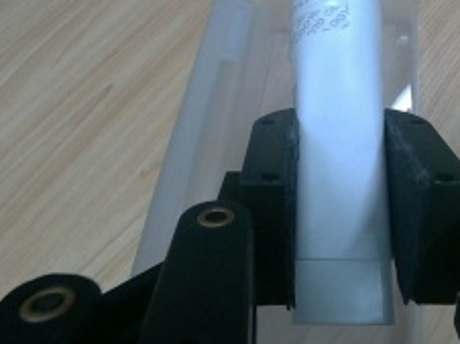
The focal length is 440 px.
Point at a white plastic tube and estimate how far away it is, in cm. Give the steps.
Pixel: (336, 82)
Edges: (299, 135), (383, 133)
Size in the image = √((383 - 299)² + (135 - 133)²) = 84 px
True size ≈ 1.9 cm
Distance = focal length · true size / size in the image = 440 · 1.9 / 84 = 10.0 cm
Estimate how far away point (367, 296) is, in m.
0.087
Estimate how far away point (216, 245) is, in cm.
6.7
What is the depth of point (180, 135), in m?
0.089
